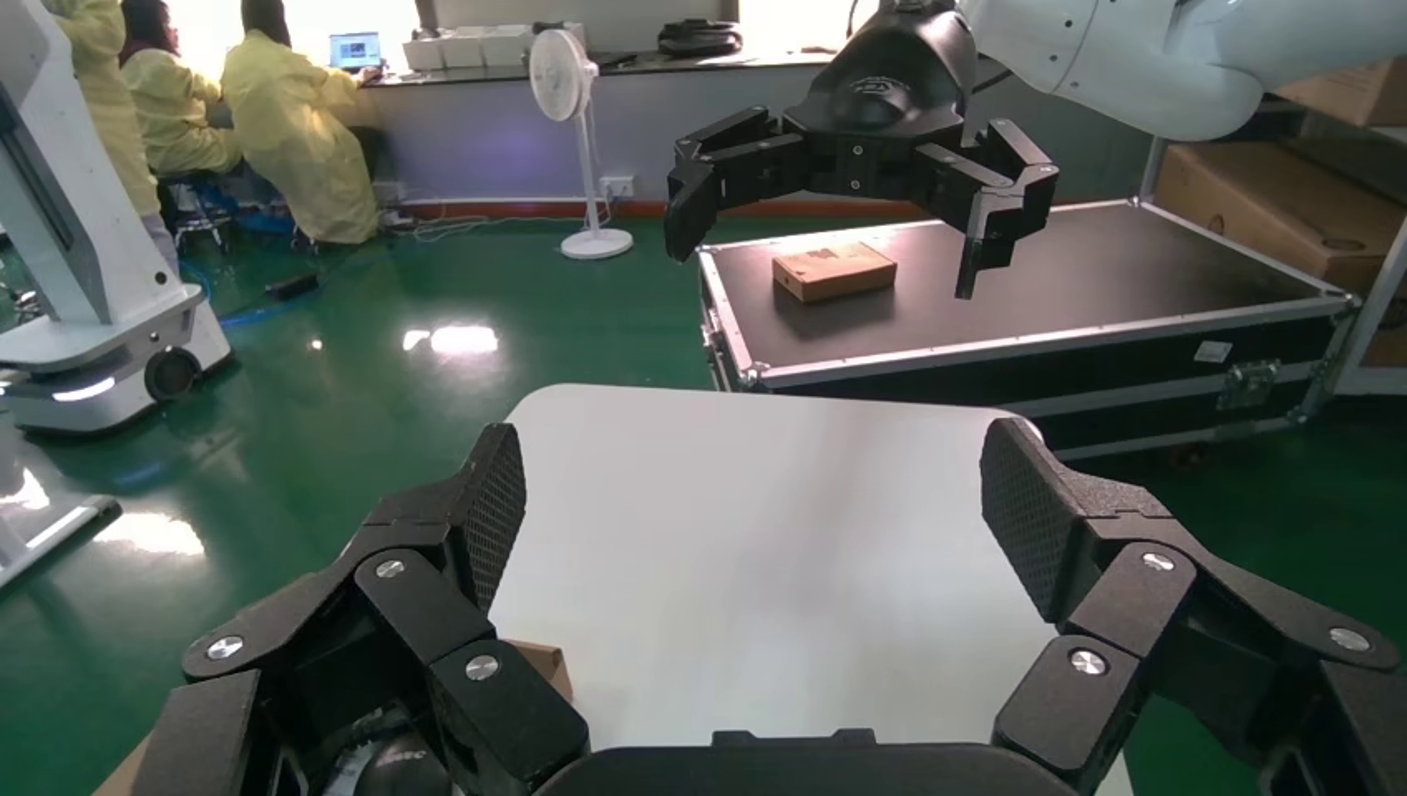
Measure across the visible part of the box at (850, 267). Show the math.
Actual size ≈ 28.1 cm
Edges: (777, 282), (891, 260)
Size in the image = √((891 − 777)² + (282 − 260)²) = 116 px
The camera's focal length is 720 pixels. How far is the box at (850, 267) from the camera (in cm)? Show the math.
Depth = focal length × actual size ÷ size in the image = 720 × 28.1 ÷ 116 = 174.4 cm
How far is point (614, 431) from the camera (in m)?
0.804
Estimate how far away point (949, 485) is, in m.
0.700
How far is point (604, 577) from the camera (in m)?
0.618
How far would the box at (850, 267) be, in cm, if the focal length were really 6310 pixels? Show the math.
Depth = focal length × actual size ÷ size in the image = 6310 × 28.1 ÷ 116 = 1528.5 cm
